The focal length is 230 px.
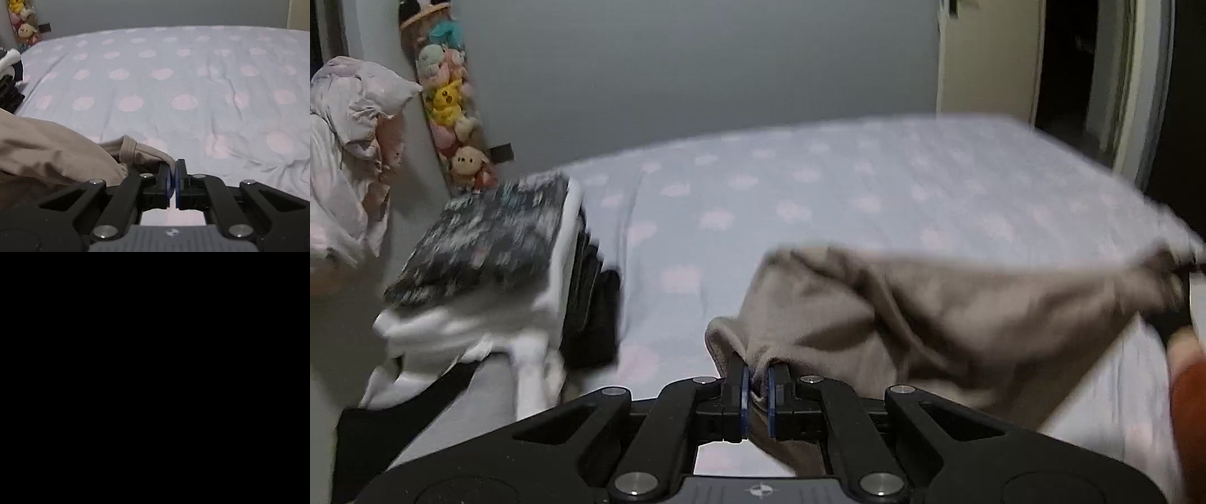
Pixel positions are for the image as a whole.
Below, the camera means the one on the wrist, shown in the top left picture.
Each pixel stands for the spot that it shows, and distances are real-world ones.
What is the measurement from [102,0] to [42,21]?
0.708 metres

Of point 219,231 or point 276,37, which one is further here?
point 276,37

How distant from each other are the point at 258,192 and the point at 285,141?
18.56 inches

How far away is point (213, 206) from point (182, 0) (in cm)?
195.0

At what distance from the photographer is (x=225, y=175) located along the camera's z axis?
1.425ft

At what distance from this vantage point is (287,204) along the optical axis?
69 millimetres

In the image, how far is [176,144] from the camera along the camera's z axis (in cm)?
51.5

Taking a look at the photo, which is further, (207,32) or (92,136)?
(207,32)

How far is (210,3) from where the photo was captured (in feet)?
5.499

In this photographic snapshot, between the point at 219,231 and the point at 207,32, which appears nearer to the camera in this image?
the point at 219,231

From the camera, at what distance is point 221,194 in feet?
0.265

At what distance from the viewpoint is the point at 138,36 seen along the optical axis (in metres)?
1.070

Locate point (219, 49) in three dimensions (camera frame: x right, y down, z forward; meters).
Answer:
(0.260, -0.310, 0.880)

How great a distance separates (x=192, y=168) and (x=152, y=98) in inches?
10.68

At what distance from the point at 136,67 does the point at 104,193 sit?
76.7 centimetres

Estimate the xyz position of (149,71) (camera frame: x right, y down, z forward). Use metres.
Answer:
(-0.021, -0.186, 0.780)

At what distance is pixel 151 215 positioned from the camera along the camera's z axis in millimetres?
392

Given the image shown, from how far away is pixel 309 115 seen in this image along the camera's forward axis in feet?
1.724

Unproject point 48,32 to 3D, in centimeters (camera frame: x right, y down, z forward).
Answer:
(-111.2, -93.1, 205.3)

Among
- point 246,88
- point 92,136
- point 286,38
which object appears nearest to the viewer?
point 92,136

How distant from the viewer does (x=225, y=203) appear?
0.242 feet

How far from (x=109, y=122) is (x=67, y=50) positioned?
0.646 meters

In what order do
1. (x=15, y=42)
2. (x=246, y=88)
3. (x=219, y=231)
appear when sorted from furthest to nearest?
(x=15, y=42), (x=246, y=88), (x=219, y=231)
